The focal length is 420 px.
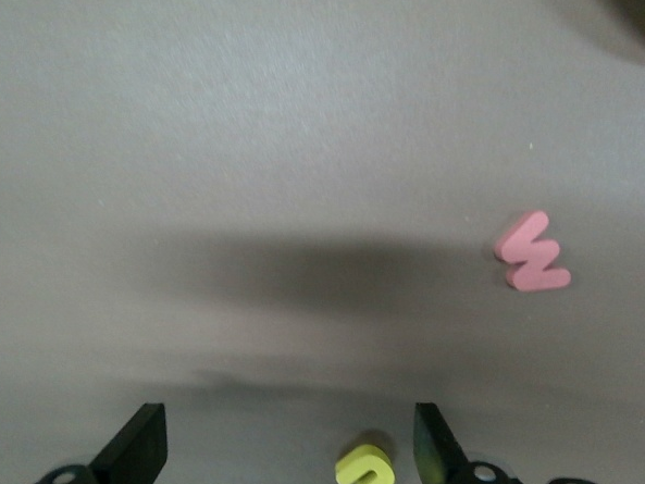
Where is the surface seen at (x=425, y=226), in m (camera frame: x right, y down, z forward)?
(0.045, -0.007, 0.183)

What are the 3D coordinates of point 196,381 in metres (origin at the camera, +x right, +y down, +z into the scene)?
(-0.058, 0.064, 0.191)

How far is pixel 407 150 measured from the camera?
0.18m

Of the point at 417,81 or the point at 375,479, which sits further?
the point at 375,479

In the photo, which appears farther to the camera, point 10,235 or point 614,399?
point 614,399

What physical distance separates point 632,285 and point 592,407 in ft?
0.20

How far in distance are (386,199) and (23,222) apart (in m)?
0.15

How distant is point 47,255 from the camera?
179 mm

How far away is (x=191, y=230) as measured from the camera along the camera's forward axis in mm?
179

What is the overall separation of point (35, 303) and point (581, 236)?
243 millimetres

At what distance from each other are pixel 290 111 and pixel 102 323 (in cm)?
12.4

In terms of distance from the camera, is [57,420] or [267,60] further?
[57,420]

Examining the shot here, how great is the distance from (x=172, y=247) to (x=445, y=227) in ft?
0.39

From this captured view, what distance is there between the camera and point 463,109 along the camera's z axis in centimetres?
17.6

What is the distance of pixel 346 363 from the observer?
0.19 meters

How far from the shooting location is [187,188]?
0.18 m

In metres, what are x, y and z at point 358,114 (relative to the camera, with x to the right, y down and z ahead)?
(0.015, -0.052, 0.175)

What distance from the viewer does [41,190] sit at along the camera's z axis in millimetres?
174

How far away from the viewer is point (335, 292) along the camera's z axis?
186 millimetres

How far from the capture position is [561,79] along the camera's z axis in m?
0.17

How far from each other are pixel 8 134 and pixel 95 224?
49 mm
